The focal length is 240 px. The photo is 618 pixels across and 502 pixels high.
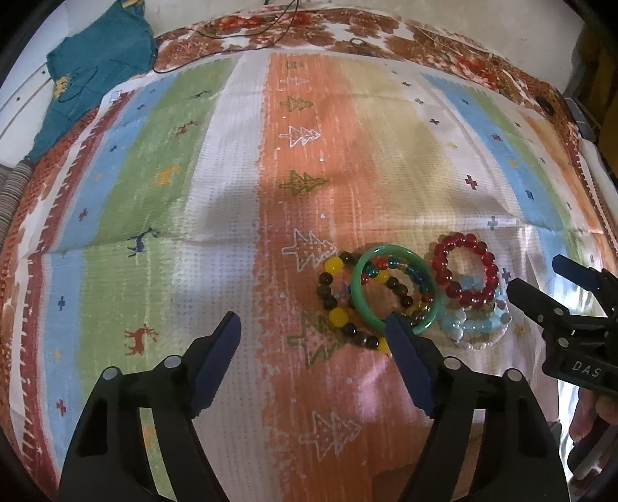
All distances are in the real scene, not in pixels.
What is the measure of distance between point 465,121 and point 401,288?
32.4 cm

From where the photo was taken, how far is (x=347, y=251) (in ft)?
0.60

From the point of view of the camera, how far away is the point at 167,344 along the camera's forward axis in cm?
14.2

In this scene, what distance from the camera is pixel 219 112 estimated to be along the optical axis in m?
0.25

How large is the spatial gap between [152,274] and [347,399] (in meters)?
0.17

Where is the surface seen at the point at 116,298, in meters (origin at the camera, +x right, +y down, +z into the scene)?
(-0.165, 0.039, 0.151)

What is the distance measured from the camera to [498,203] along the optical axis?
0.21 meters

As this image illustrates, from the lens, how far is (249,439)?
0.383 ft

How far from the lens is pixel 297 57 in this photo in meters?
0.33

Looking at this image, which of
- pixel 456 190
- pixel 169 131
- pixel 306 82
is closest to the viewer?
pixel 456 190

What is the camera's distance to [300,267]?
177 millimetres

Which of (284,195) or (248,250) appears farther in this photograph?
(284,195)

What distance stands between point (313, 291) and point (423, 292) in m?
0.09

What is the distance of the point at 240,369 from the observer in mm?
140

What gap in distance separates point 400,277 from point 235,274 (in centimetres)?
12.7

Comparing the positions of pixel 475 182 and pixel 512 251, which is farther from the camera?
pixel 475 182

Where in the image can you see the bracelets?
(410, 294)

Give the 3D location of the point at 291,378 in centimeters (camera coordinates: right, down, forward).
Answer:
(-1.1, 8.3, 14.0)
